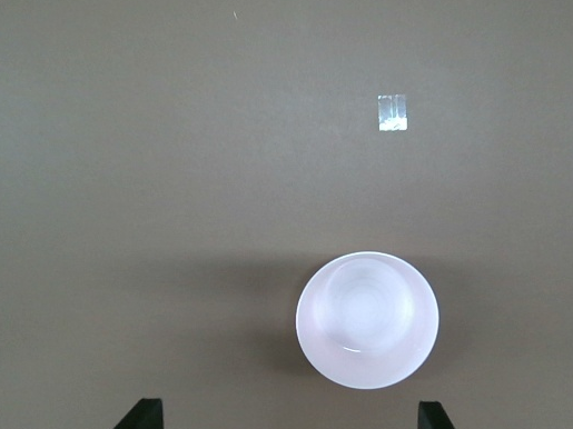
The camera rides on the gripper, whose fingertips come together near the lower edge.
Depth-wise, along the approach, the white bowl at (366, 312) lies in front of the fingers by twenty-four centimetres.
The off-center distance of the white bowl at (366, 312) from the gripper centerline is five centimetres right.
